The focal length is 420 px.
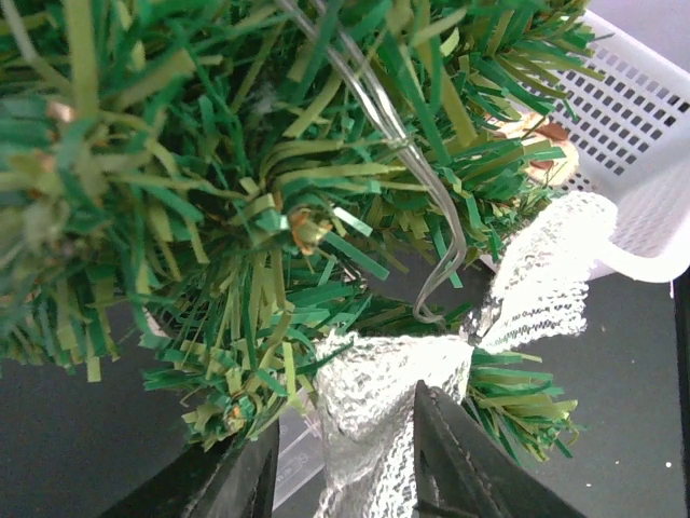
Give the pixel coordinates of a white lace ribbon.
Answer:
[377,399]

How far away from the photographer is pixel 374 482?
0.296ft

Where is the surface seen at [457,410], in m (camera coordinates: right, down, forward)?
(0.021, 0.027, 0.078)

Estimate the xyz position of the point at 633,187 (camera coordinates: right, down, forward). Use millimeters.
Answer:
(267, -69, 390)

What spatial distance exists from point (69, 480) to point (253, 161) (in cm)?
22.8

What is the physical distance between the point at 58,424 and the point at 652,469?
35.0 cm

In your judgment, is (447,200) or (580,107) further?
(580,107)

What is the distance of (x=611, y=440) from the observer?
27.3 centimetres

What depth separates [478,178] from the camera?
80mm

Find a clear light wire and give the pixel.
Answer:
(421, 173)

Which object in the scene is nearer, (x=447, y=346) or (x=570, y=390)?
(x=447, y=346)

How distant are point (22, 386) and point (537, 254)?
0.254 meters

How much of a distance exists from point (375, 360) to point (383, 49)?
0.182 feet

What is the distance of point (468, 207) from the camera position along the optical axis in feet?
0.252

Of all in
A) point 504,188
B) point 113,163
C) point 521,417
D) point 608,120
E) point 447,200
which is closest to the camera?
point 113,163

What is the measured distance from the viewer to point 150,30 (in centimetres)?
4.0

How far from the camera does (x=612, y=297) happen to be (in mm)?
341

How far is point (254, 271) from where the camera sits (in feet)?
0.184

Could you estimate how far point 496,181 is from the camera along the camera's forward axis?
0.080m
